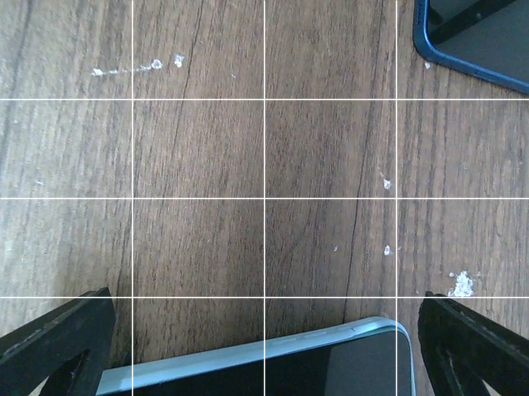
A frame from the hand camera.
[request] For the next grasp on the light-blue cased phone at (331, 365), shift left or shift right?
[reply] Right for the light-blue cased phone at (331, 365).
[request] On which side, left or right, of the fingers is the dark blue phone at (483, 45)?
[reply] I'd say right.
